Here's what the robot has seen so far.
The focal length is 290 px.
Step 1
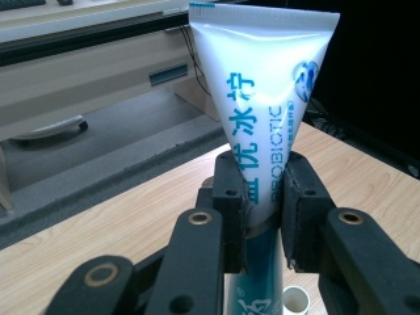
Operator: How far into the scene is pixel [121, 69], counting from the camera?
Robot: 4 feet
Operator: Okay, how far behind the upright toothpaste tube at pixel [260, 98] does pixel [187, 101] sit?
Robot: 6 feet
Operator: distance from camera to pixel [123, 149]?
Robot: 5 feet
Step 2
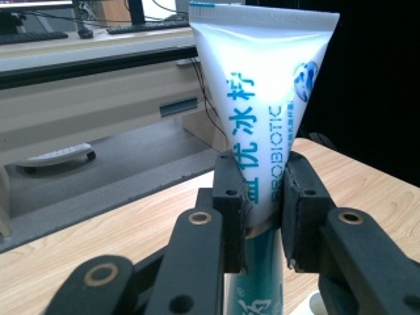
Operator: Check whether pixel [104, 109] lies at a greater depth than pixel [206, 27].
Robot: yes
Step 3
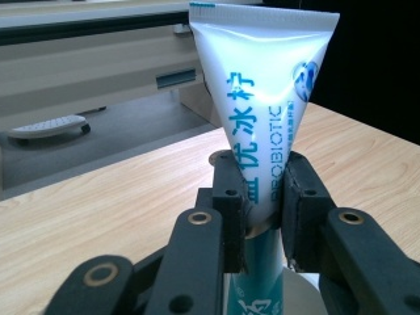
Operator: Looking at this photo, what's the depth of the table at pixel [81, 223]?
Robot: 1 foot
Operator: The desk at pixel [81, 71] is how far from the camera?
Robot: 4 feet
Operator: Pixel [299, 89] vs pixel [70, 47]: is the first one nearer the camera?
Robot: yes
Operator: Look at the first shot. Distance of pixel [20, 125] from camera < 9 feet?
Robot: yes
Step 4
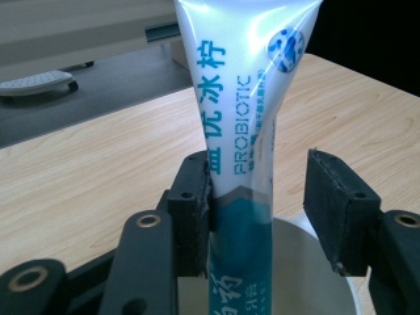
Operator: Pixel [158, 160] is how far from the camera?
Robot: 1 foot
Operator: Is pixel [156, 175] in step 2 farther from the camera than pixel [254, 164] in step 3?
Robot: yes
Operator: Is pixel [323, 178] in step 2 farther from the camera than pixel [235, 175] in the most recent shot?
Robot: yes
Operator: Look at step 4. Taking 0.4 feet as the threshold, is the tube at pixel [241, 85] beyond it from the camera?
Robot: no
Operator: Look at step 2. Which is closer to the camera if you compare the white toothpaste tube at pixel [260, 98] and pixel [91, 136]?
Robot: the white toothpaste tube at pixel [260, 98]
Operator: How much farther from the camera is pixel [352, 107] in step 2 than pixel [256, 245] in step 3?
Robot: 3 feet
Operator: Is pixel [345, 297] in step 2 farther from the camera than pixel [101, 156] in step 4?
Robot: no
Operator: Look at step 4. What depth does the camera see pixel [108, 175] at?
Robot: 1 foot
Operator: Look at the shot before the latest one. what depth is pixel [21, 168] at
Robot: 5 feet
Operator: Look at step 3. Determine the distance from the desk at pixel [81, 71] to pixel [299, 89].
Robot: 4 feet
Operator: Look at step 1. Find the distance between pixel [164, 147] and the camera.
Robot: 5 feet
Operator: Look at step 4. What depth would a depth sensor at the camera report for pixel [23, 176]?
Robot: 1 foot
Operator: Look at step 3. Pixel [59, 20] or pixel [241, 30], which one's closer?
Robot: pixel [241, 30]
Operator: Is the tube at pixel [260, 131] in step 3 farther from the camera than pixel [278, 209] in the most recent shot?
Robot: no
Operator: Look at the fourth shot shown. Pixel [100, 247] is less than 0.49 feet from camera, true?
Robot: no
